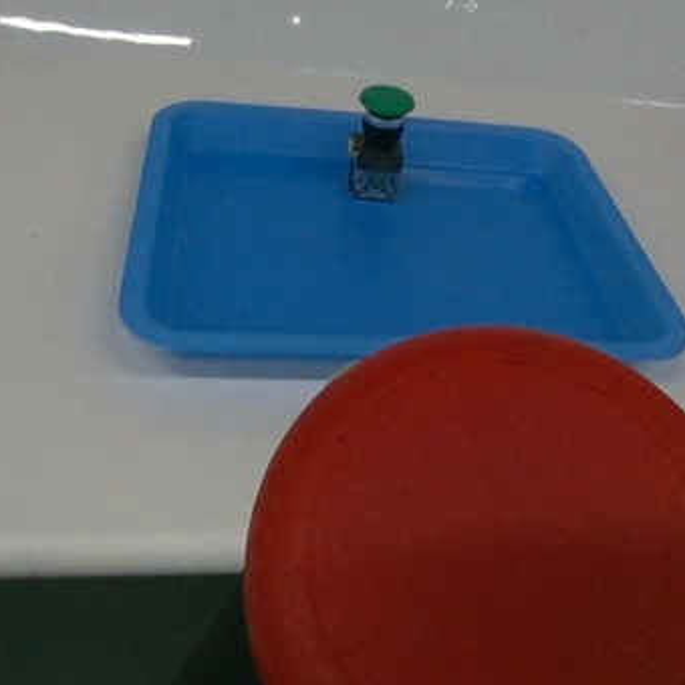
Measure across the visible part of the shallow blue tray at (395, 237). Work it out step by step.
Actual size ≈ 32.2 cm
Edges: (133, 225), (638, 249)
Size in the image = sqrt((638 - 133)^2 + (249 - 225)^2) = 506 px
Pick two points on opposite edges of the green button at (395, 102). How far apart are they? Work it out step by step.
Actual size ≈ 3.5 cm
Edges: (361, 102), (414, 102)
Size in the image = 414 - 361 = 53 px
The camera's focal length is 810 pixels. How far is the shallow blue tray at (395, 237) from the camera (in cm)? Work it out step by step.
Depth = focal length * actual size / size in the image = 810 * 32.2 / 506 = 51.5 cm
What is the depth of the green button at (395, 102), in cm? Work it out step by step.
Depth = focal length * actual size / size in the image = 810 * 3.5 / 53 = 53.5 cm
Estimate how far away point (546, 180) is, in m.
0.639
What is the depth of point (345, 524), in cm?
6.2
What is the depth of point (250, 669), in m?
0.062
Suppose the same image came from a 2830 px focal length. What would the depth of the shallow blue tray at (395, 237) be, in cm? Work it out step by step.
Depth = focal length * actual size / size in the image = 2830 * 32.2 / 506 = 180.1 cm
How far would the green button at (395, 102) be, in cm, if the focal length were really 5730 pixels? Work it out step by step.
Depth = focal length * actual size / size in the image = 5730 * 3.5 / 53 = 378.4 cm
